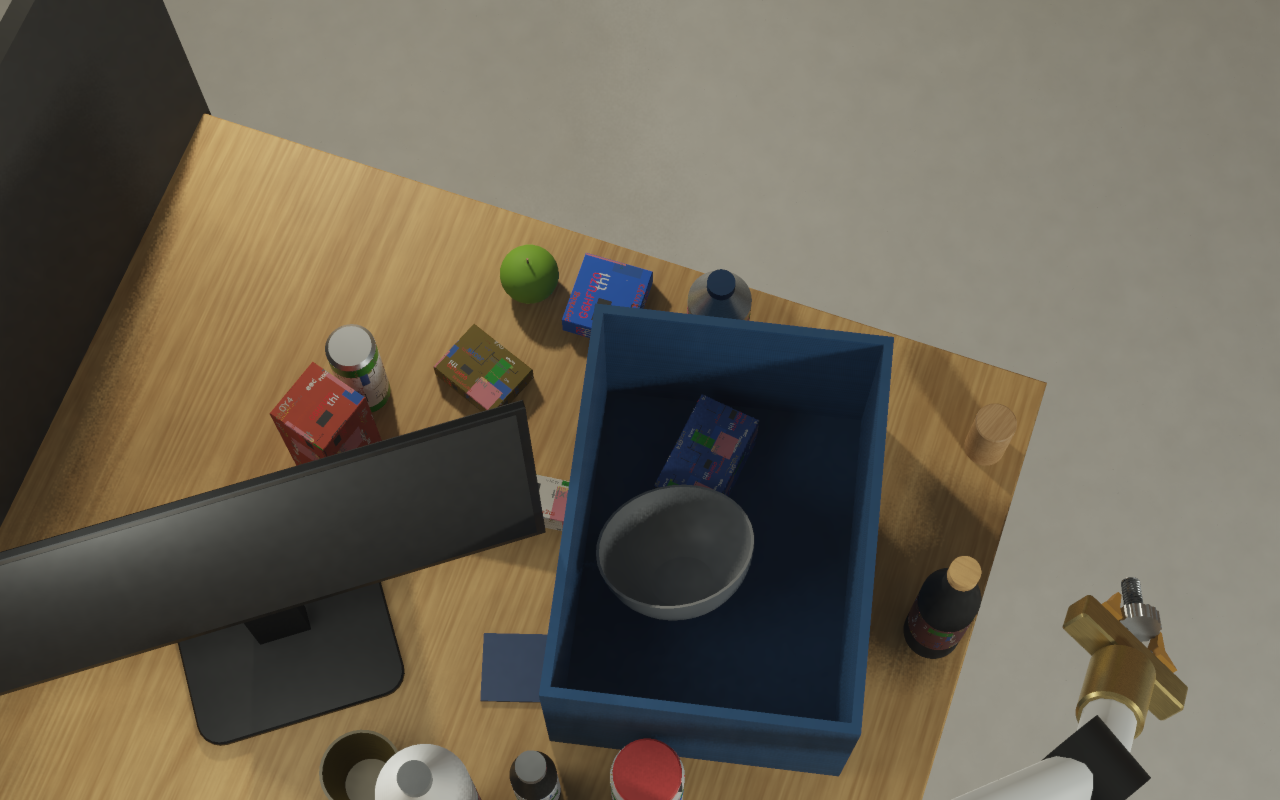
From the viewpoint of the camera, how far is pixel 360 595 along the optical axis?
206.0 centimetres

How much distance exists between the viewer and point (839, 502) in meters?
2.102

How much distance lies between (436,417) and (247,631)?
308mm

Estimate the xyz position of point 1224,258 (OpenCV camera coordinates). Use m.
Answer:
(0.919, -0.223, 3.065)

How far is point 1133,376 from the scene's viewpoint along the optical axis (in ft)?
9.824

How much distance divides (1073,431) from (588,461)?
1.215m

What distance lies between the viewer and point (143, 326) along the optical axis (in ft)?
7.157

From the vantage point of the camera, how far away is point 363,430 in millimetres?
1981

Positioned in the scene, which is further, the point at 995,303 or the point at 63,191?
the point at 995,303

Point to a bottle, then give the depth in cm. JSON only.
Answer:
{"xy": [944, 609], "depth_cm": 189.7}

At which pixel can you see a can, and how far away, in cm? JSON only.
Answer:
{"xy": [358, 363], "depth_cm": 202.0}

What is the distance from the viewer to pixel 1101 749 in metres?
1.764

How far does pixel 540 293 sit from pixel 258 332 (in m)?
0.321

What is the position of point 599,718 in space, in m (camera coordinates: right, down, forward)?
(-0.039, 0.306, 1.874)

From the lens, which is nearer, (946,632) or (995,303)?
(946,632)

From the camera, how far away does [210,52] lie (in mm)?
3202

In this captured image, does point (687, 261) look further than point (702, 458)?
Yes

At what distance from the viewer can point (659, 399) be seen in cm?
214.5

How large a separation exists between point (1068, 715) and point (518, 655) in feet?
3.558
